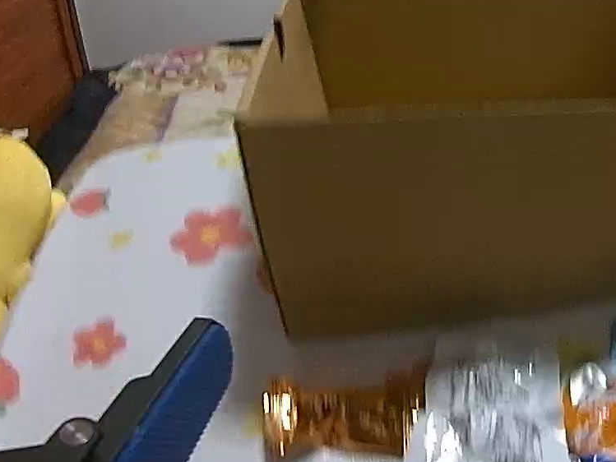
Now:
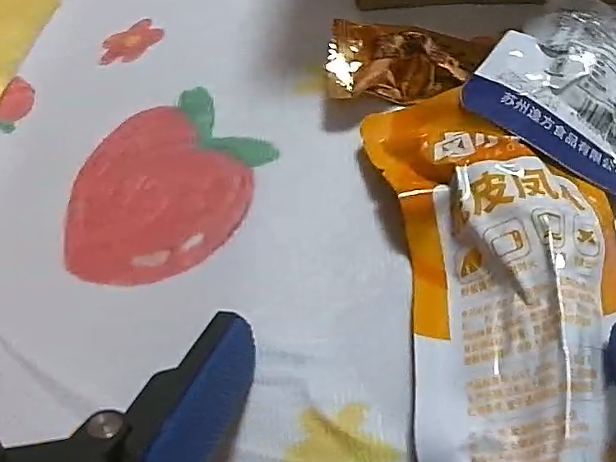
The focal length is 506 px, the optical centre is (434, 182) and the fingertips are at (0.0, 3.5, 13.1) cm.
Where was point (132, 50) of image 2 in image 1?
[99, 355]
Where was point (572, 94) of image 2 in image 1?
[484, 456]
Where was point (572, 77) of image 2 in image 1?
[479, 444]
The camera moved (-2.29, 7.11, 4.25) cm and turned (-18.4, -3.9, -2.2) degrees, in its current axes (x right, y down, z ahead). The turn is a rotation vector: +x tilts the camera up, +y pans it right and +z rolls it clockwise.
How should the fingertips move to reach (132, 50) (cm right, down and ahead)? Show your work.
In image 1: (99, 355)
Lens distortion: too large to triangulate
Depth by eye ~ 19.4 cm
Right of the camera ~ -13.7 cm
Down from the camera ~ -6.0 cm
Offset = (right, down, depth) - fingertips = (-13.7, -6.0, 19.4) - (0.0, 3.5, 13.1) = (-13.7, -9.5, 6.3) cm
Between the fingers? no
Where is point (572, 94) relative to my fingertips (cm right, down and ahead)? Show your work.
In image 1: (484, 456)
Lens distortion: too large to triangulate
Depth by eye ~ 15.0 cm
Right of the camera = (x - centre x) * depth / focal length = (572 - 434) * 15.0 / 506 = 4.1 cm
Down from the camera = (y - centre y) * depth / focal length = (94 - 182) * 15.0 / 506 = -2.6 cm
Offset = (right, down, depth) - fingertips = (4.1, -2.6, 15.0) - (0.0, 3.5, 13.1) = (4.1, -6.1, 1.9) cm
Between the fingers? no
